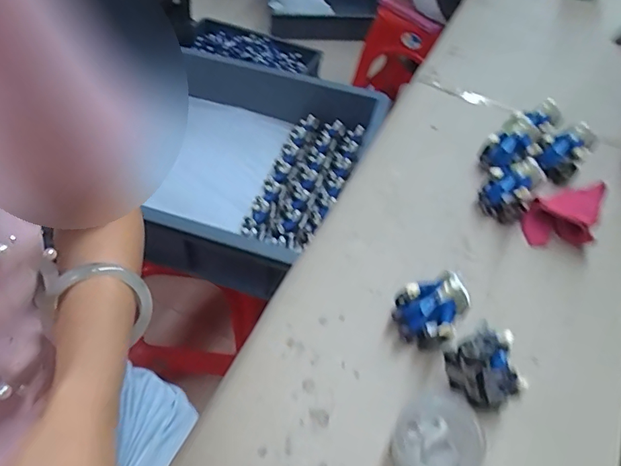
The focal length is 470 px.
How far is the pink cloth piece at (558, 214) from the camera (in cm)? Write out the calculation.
Edge pixels: (521, 226), (600, 210)
True span ≈ 8.1 cm
Span in the image = sqrt((600 - 521)^2 + (226 - 210)^2) = 81 px
Distance from the camera = focal length * true span / span in the image = 470 * 8.1 / 81 = 47.0 cm
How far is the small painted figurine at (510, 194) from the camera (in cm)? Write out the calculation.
Edge pixels: (529, 156), (493, 218)
True span ≈ 7.2 cm
Span in the image = sqrt((529 - 493)^2 + (218 - 156)^2) = 72 px
Distance from the camera = focal length * true span / span in the image = 470 * 7.2 / 72 = 47.0 cm
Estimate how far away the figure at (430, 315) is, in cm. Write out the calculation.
Edge pixels: (392, 310), (468, 310)
True span ≈ 6.0 cm
Span in the image = 468 - 392 = 76 px
Distance from the camera = focal length * true span / span in the image = 470 * 6.0 / 76 = 37.1 cm
